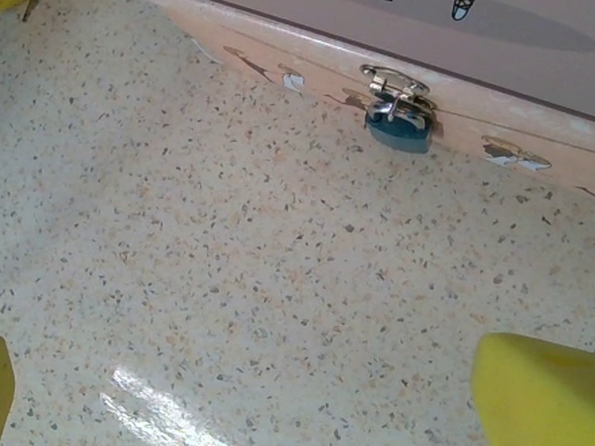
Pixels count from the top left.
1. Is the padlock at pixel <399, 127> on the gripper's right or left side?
Right.
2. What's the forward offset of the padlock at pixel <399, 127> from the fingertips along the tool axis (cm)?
11.6 centimeters.
